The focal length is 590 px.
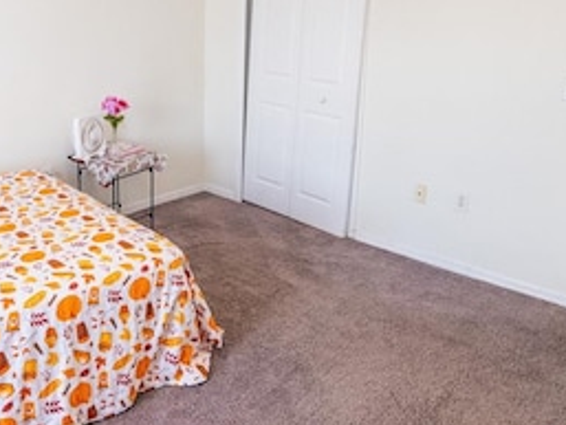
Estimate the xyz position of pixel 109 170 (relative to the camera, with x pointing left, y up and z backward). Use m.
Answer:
(1.01, 0.24, -3.26)

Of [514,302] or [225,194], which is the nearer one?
[514,302]

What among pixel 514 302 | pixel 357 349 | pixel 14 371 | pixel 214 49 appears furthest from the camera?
pixel 214 49

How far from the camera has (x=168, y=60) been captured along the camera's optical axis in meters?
3.90

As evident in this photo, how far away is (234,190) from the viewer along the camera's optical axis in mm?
4398

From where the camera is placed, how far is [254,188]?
4308mm

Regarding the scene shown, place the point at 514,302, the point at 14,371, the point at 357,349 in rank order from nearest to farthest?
the point at 14,371 < the point at 357,349 < the point at 514,302

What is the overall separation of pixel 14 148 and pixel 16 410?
1.73m

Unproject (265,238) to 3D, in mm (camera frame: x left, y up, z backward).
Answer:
(143, -146, -3807)

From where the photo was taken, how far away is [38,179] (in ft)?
9.67

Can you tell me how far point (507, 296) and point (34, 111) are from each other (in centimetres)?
271

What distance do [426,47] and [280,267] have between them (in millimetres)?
1445

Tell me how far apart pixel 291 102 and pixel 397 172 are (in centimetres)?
81

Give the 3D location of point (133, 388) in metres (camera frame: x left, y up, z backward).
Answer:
(0.58, -0.65, -2.27)

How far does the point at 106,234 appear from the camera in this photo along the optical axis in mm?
2367

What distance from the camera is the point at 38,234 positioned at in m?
2.33

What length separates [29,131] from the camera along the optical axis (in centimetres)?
319

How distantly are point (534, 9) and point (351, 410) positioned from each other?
2010 mm

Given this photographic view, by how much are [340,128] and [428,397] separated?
1.70m

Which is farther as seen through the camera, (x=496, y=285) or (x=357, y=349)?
(x=496, y=285)

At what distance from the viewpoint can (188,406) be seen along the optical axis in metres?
2.32

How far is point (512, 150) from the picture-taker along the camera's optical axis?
3.24m
